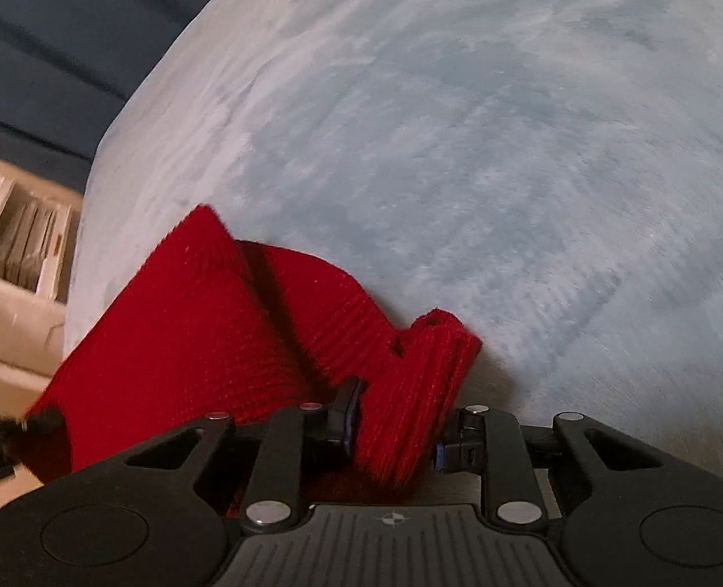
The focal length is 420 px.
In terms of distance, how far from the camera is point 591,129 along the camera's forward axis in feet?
0.48

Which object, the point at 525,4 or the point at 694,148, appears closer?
the point at 694,148

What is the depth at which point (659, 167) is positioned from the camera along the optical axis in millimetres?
126

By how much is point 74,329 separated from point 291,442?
2.155 ft

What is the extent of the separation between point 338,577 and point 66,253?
1332 mm

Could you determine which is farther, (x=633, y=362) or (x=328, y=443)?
(x=633, y=362)

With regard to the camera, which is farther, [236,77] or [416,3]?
[236,77]

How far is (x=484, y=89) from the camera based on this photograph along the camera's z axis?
186mm

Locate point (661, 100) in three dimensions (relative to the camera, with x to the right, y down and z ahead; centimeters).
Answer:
(11.9, -7.9, 12.8)

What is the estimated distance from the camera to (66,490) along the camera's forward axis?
0.182 feet

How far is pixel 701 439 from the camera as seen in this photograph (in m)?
0.10

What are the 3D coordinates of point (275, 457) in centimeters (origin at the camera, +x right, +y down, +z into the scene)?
(-1.7, 3.1, 7.5)

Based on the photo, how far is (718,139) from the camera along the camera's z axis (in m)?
0.11

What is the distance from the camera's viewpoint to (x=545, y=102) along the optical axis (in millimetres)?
164

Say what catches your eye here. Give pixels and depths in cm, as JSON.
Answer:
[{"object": "blue blanket", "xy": [541, 134], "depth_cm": 16.2}]

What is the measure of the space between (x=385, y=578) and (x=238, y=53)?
0.59 metres

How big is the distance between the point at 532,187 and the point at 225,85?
1.395ft

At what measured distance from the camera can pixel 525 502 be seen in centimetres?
5.8
